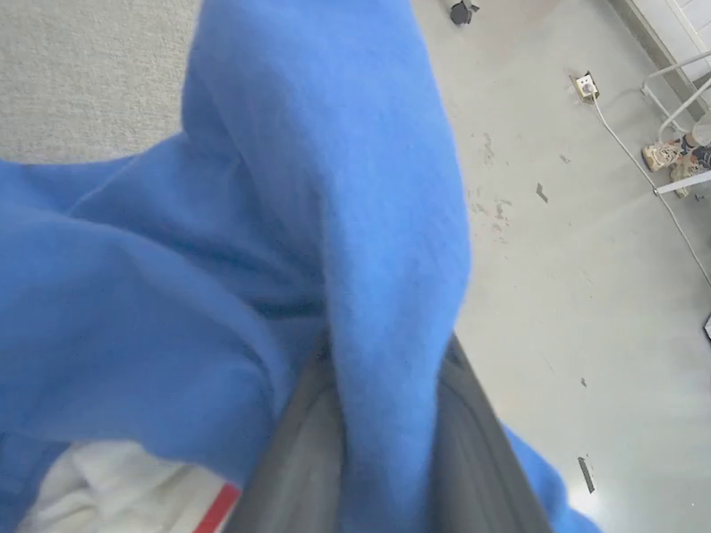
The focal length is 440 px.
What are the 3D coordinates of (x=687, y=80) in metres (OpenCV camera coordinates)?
(1.809, -1.018, 2.277)

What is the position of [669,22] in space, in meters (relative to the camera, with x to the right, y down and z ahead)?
(1.734, -1.349, 2.293)

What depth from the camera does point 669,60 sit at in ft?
7.898

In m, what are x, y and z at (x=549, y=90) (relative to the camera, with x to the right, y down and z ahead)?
(0.653, -0.593, 1.444)

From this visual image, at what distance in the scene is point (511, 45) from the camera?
54.07 inches

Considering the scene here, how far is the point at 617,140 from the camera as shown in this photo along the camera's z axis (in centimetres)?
166.0

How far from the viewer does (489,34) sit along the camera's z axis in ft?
4.339

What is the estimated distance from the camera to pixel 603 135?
5.240 ft

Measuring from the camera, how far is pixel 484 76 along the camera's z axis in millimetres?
1224

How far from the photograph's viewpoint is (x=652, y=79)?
7.347 ft

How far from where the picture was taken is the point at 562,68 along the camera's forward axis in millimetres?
1574

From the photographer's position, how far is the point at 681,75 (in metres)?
2.280
